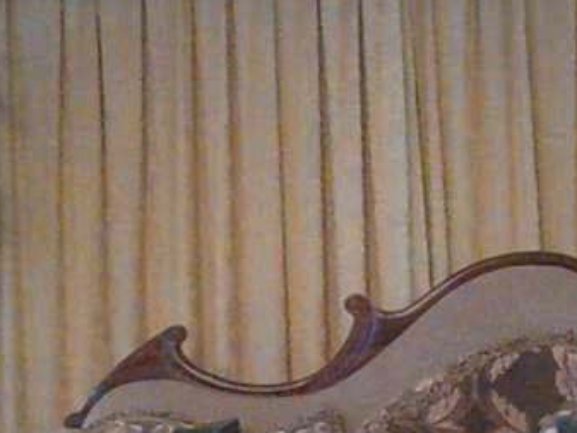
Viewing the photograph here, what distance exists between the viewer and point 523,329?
1.813 metres

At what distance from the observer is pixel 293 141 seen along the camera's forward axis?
8.546 ft

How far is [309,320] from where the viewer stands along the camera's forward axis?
2526mm

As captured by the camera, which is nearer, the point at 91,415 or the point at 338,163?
the point at 91,415

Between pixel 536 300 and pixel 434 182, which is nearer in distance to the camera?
pixel 536 300

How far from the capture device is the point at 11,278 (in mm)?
2757

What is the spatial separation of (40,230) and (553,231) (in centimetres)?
198.9

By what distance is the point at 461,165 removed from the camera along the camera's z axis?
8.233ft

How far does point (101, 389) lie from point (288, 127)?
45.94 inches

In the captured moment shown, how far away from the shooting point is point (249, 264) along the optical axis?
101.81 inches

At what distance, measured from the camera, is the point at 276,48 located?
104.50 inches

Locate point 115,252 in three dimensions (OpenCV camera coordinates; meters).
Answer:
(-0.665, 0.145, 2.706)

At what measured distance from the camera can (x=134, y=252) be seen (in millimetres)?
2693

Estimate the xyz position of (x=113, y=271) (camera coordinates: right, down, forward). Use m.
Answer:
(-0.673, 0.219, 2.704)

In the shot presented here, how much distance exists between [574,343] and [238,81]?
1.628m

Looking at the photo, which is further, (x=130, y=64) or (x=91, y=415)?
(x=130, y=64)

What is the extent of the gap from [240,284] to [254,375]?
34.9cm

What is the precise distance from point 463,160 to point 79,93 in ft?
4.983

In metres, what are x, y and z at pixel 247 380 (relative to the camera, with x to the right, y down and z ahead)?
(-0.152, 0.624, 2.533)

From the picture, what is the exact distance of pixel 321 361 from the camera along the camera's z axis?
2.496m

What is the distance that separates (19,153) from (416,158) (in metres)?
1.562
